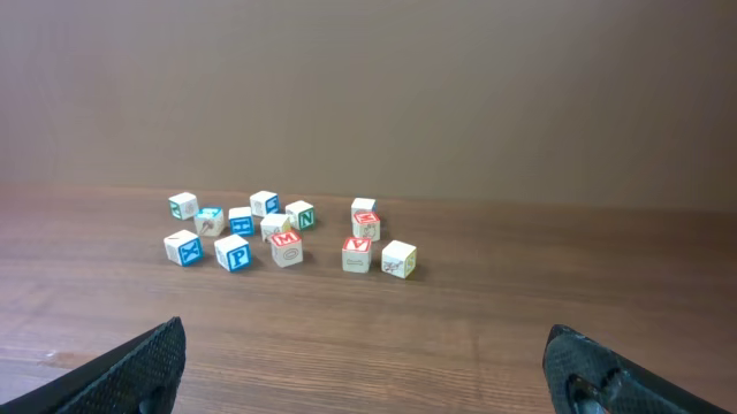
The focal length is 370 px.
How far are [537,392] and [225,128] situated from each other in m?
0.561

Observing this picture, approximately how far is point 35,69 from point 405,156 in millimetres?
624

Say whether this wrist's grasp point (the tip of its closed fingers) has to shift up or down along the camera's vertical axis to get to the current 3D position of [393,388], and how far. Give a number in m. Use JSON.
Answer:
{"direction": "down", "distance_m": 0.111}

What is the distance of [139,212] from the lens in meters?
0.590

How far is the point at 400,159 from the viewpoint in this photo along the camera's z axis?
1.984 ft

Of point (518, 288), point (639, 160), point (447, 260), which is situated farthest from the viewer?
point (639, 160)

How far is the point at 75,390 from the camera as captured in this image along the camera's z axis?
0.061 meters

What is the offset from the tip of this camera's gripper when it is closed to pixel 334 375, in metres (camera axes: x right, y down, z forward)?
(-0.025, 0.106, 0.215)

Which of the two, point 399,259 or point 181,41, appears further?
point 181,41

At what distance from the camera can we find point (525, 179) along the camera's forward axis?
1.954 feet

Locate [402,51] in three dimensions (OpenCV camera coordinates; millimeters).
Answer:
(53, -221, 531)

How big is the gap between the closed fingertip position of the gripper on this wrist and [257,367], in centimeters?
26.2

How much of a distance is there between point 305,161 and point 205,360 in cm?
36.9

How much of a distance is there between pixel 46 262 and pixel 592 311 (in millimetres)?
635

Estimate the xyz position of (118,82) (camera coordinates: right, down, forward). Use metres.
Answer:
(-0.401, -0.201, 0.600)

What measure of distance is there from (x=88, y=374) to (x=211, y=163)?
63.0 centimetres

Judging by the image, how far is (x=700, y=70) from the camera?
0.498m

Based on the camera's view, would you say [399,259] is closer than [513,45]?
Yes

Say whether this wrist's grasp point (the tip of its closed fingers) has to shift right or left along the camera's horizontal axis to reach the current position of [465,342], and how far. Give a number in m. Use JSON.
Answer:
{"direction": "right", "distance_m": 0.093}

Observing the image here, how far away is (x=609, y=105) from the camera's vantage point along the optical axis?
531mm

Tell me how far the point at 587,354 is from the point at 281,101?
571mm

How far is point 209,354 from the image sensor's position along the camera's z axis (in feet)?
1.080

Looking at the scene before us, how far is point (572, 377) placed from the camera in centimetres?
8.2

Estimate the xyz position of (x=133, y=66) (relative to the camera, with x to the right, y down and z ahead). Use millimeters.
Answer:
(-367, -221, 586)

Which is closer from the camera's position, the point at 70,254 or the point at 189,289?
the point at 189,289

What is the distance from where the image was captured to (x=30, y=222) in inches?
22.04

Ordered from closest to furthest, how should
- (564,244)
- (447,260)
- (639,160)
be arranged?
(447,260) → (564,244) → (639,160)
